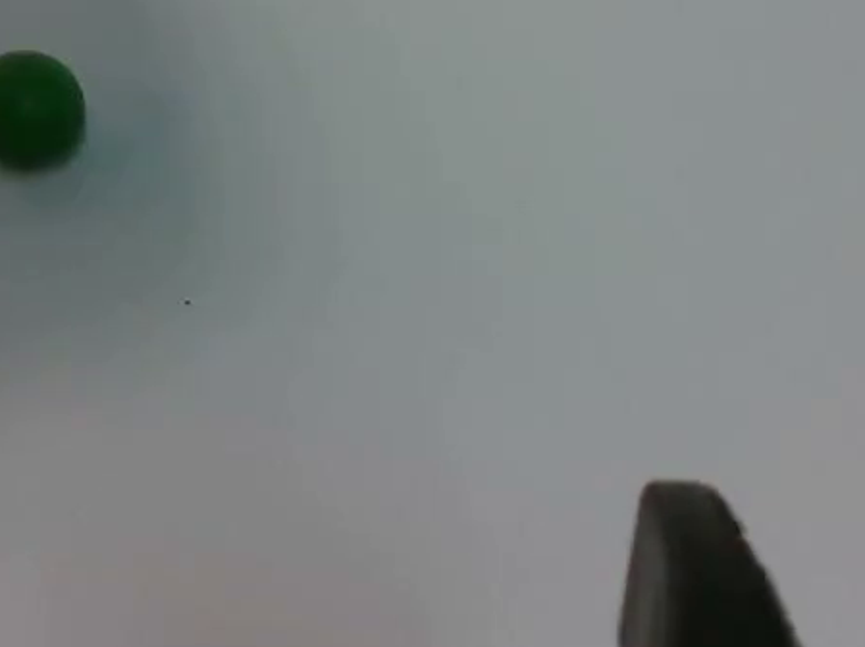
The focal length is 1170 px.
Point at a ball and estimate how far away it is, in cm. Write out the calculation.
Location: (24, 106)
Edge pixels: (26, 51), (26, 172)
Span in pixels = 172 - 51 = 121 px
Actual span ≈ 4.7 cm
Depth = focal length × actual span / span in pixels = 1170 × 4.7 / 121 = 45.4 cm
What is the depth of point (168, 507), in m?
0.400
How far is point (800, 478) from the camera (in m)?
0.401
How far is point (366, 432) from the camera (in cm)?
41.0
